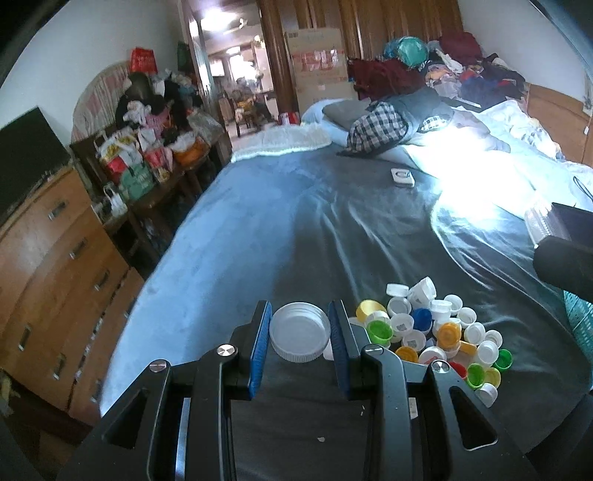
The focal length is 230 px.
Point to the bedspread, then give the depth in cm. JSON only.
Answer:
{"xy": [297, 237], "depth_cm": 43.0}

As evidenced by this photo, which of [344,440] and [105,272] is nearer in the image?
[344,440]

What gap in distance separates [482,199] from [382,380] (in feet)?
2.210

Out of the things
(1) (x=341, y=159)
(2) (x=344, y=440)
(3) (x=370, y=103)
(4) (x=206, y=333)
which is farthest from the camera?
(3) (x=370, y=103)

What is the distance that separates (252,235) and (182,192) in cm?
109.1

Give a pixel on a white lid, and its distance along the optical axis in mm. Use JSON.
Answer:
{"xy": [299, 335], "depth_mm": 108}

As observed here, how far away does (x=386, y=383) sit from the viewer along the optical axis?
0.061 m

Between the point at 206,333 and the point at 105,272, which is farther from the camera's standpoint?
the point at 105,272

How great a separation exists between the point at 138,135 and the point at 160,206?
0.549 meters

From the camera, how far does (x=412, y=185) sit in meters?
0.543

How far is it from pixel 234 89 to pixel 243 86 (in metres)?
0.188

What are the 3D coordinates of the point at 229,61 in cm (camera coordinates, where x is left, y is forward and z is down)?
(135.6, 323.1, -377.4)

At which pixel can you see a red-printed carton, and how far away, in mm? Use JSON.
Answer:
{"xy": [319, 61], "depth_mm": 1229}

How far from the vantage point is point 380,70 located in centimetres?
118.0

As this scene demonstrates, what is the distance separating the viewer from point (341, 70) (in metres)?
1.245

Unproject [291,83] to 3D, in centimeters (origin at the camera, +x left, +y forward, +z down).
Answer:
(4.6, 137.5, -125.7)

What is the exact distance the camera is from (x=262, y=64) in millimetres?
3312

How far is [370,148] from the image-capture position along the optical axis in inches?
27.90

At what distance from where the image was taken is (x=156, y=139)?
116.2 cm

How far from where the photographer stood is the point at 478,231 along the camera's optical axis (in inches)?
15.00
